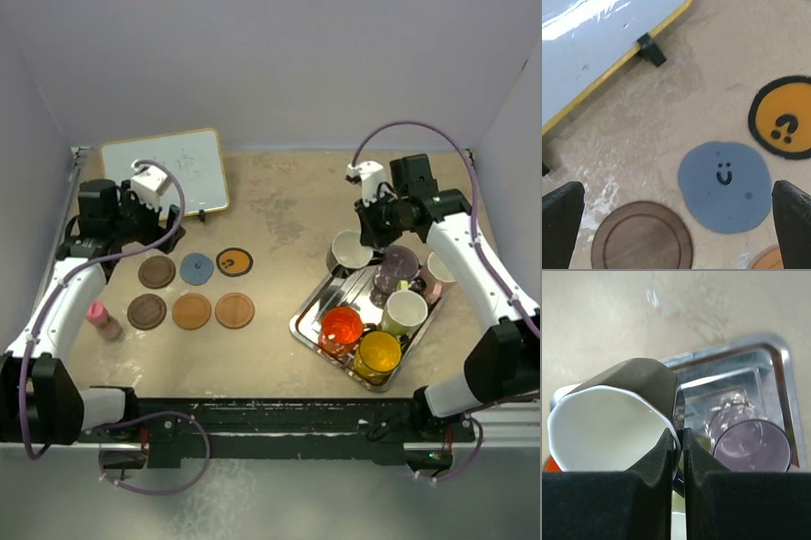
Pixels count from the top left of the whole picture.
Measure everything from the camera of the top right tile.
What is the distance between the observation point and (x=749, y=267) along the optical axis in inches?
12.27

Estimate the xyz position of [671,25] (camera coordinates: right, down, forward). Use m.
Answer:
(-0.004, -0.112, 0.365)

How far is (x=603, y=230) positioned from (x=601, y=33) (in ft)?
0.578

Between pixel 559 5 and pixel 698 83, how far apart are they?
0.142 m

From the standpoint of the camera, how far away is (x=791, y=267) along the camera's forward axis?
0.389 ft

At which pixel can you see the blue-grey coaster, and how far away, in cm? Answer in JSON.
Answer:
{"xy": [723, 186], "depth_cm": 32.6}

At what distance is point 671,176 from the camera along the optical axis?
1.094ft

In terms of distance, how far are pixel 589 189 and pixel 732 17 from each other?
22.1cm

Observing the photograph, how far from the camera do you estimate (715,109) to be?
343mm

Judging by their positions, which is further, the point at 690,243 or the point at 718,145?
the point at 718,145

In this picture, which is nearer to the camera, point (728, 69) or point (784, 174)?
point (784, 174)

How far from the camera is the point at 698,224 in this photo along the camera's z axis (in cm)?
32.3

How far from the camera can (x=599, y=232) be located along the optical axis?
323 mm

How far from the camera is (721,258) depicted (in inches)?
12.41

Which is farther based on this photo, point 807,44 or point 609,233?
point 807,44

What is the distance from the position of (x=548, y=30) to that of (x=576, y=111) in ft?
0.269

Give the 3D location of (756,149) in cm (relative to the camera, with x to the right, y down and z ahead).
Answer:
(7.6, 1.4, 33.2)

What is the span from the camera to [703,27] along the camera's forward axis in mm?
362
